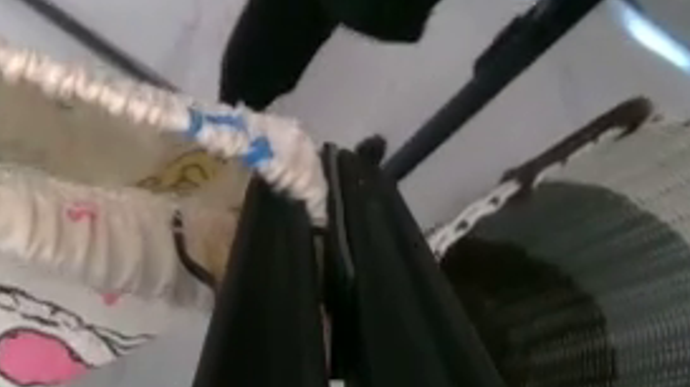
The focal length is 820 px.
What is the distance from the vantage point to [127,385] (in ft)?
2.97

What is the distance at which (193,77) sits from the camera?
1.10 meters

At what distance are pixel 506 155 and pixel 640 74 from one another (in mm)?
344

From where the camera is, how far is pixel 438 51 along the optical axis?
129.0 centimetres

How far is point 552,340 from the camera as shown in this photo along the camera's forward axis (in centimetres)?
105.3

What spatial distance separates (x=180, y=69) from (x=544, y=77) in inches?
23.51

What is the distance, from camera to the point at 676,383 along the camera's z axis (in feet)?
3.02

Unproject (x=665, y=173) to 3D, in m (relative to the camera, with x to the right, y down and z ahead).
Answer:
(0.302, -0.019, 0.822)

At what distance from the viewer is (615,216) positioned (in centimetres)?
89.4

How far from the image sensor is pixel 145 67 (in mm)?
1071

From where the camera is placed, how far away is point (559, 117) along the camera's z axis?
1.34m

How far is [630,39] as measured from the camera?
146.9 cm

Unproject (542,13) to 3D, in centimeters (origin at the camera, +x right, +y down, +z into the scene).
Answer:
(14.1, -13.0, 61.9)

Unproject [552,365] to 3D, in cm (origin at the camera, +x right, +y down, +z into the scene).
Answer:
(25.2, 21.4, 105.3)
